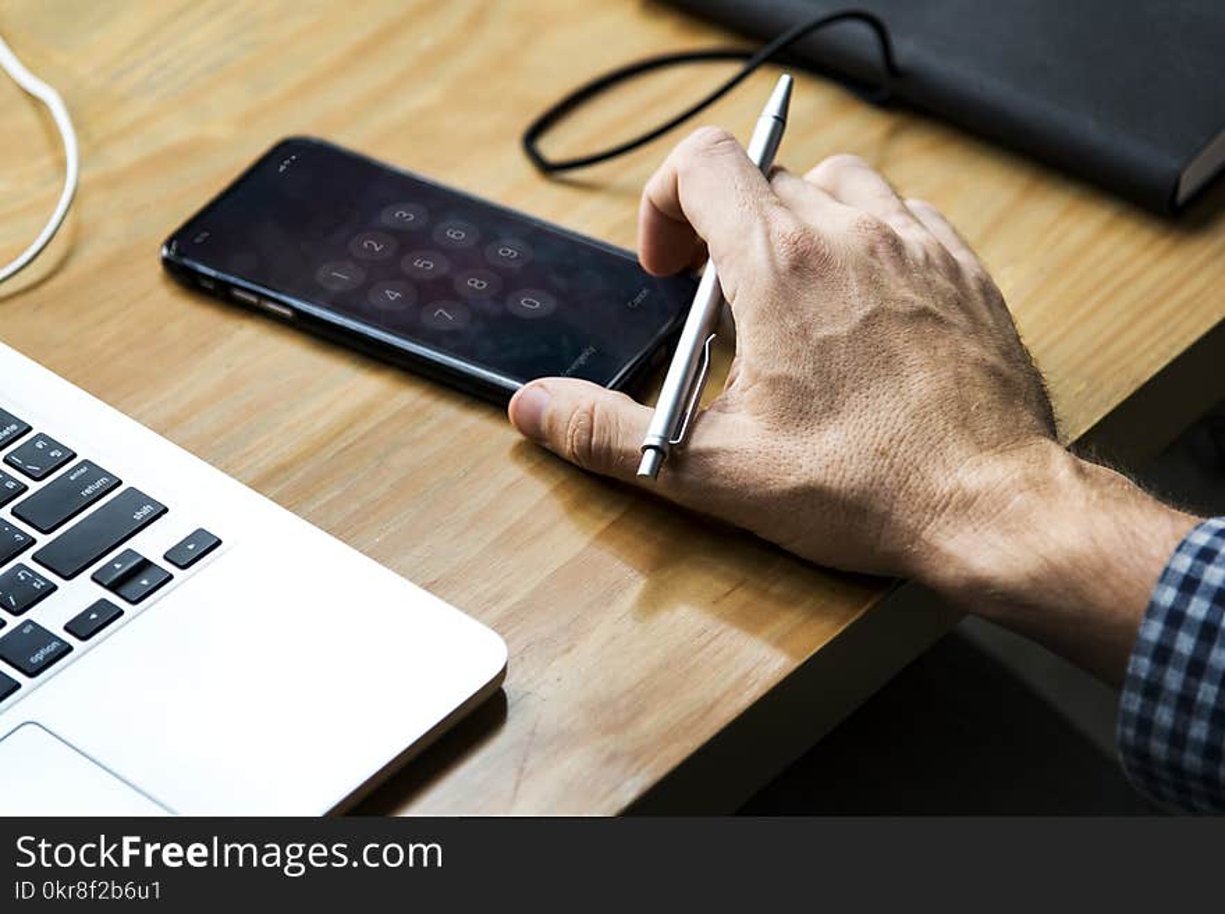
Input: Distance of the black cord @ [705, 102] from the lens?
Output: Close to 697 mm.
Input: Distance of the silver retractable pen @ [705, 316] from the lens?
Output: Close to 596 mm.
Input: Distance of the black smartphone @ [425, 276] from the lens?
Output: Close to 627 mm.
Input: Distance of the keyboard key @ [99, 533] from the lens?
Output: Close to 546 mm.
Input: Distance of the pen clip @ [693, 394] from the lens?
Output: Close to 583 mm.
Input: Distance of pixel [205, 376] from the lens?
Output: Close to 615 mm.
